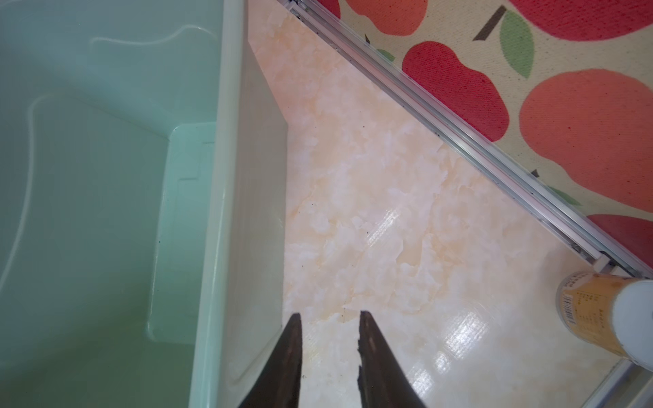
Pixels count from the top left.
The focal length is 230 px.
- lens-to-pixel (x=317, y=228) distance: 32.3 cm
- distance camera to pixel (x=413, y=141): 32.9 cm
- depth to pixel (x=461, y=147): 32.0 cm
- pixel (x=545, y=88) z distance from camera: 23.6 cm
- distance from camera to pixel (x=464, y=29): 25.7 cm
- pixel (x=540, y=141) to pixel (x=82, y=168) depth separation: 4.3 cm
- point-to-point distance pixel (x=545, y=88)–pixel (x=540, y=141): 6.9 cm
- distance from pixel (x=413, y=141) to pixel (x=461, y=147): 6.6 cm
